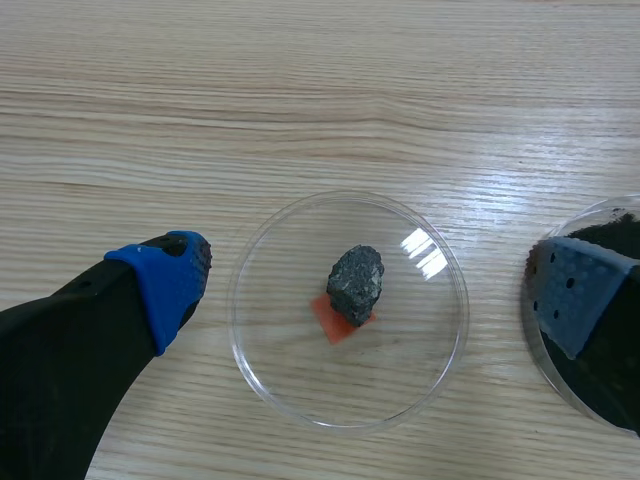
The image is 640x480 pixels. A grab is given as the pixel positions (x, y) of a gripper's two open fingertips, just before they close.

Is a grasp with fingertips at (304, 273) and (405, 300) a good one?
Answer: Yes

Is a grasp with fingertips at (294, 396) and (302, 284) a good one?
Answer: No

